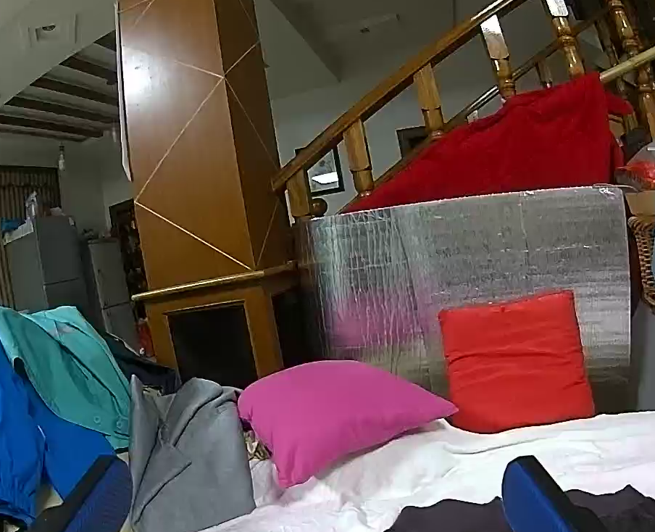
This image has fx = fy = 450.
the red pillow at x=514, y=362 vs pixel x=115, y=189 nearer: the red pillow at x=514, y=362
depth of pixel x=420, y=262: 1.31 m
less depth (pixel x=46, y=216 vs the pink pillow at x=336, y=414): the pink pillow at x=336, y=414
estimated 3D distance, the red pillow at x=514, y=362 to the pink pillow at x=336, y=414: 0.56 m
depth at pixel x=409, y=261: 1.32 m
pixel x=133, y=154 distance from viewpoint: 1.31 m
